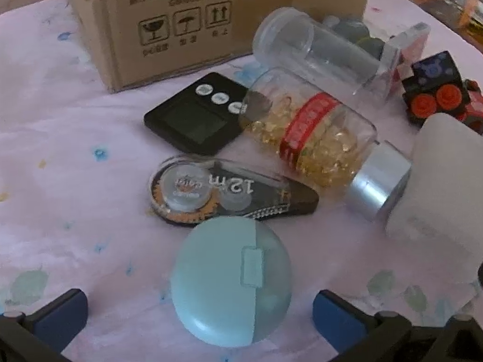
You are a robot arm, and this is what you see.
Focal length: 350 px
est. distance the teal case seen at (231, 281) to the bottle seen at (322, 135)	8 cm.
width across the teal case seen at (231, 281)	5 cm.
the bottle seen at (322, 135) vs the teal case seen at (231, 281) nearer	The teal case.
